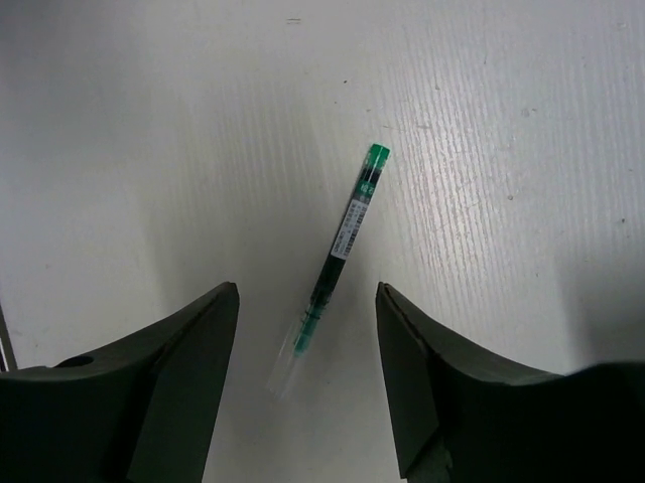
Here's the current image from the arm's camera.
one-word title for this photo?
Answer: Stationery
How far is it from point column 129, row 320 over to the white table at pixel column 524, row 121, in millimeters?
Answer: 233 mm
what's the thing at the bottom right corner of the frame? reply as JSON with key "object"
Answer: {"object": "black gripper finger"}
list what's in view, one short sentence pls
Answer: A thin pen-like stick with green ends and a barcode label lies on a pale surface, with two black gripper fingers at the bottom.
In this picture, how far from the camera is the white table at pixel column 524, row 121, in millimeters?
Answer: 188 mm
